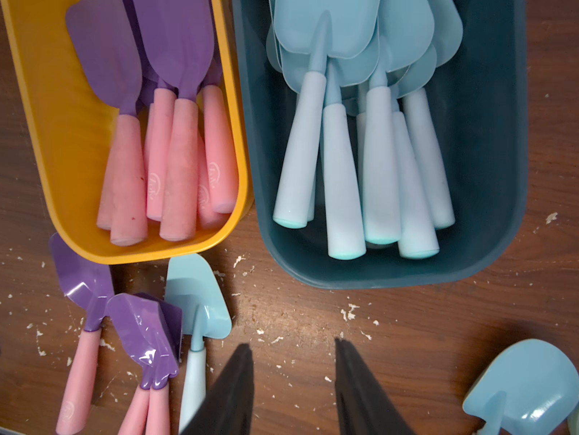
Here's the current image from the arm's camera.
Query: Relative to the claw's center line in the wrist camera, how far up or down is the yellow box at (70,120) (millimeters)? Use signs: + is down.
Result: -63
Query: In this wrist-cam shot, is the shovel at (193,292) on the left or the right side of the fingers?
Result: left
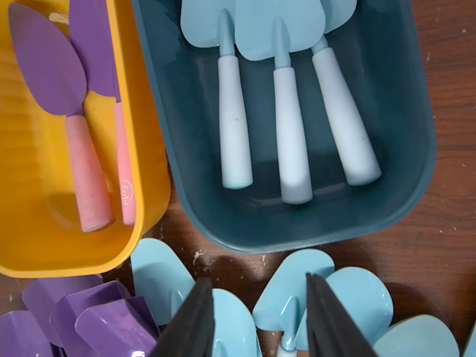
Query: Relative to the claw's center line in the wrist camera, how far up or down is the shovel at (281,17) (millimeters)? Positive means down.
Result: -82
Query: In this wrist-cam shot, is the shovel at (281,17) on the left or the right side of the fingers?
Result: right
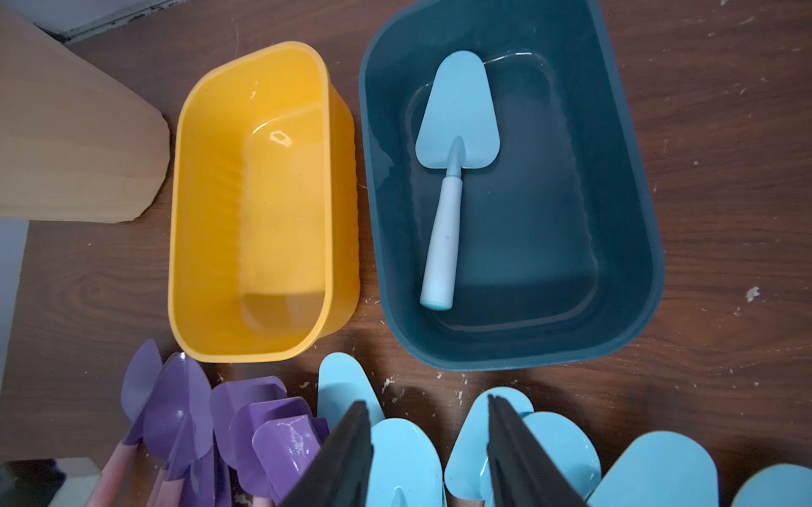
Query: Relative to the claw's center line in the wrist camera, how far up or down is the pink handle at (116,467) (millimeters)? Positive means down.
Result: 249
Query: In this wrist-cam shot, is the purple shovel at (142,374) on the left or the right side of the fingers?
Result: left
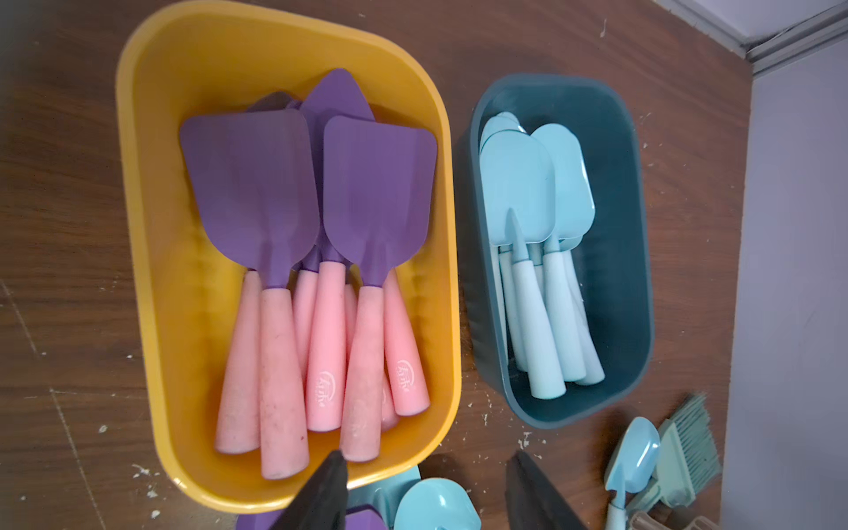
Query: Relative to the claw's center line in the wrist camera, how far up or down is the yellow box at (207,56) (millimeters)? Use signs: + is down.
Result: -116
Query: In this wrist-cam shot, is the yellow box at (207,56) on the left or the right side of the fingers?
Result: left
